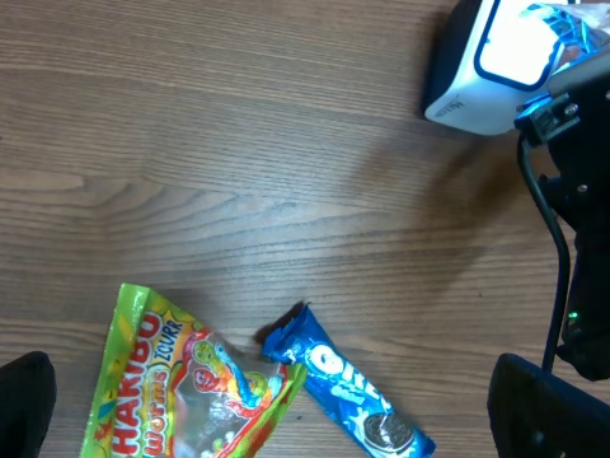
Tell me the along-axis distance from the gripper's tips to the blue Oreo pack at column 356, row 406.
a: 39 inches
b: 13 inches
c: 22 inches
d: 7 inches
d: 7 inches
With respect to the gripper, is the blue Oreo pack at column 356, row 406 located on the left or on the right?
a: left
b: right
b: right
